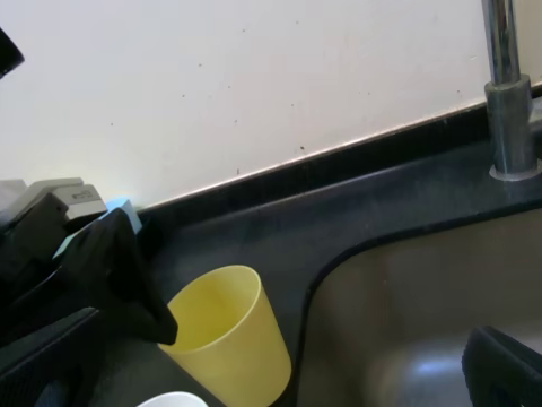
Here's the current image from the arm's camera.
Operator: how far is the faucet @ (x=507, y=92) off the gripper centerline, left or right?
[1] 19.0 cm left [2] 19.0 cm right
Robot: 2
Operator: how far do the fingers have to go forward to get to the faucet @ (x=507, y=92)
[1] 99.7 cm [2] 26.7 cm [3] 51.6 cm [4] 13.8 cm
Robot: 2
